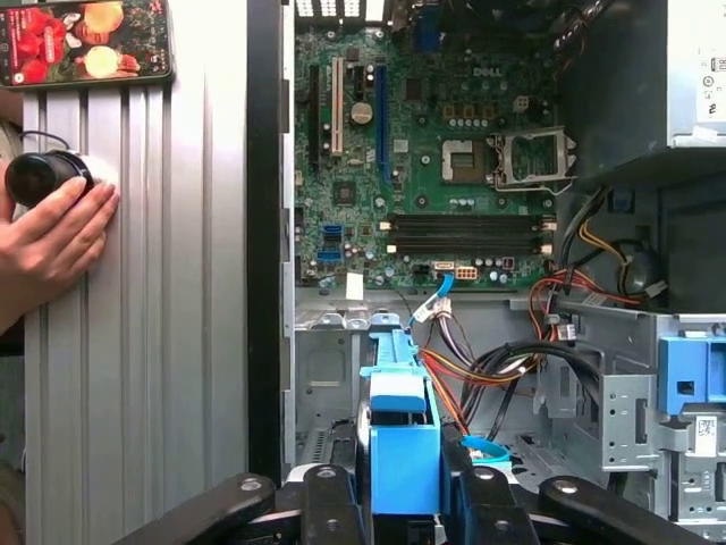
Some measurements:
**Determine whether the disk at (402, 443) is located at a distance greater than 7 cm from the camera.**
yes

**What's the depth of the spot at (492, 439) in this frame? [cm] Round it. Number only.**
41

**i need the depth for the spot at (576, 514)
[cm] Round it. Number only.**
10

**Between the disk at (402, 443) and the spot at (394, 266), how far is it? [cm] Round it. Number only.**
29

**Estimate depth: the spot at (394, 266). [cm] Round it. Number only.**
42

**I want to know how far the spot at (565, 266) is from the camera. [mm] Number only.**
413

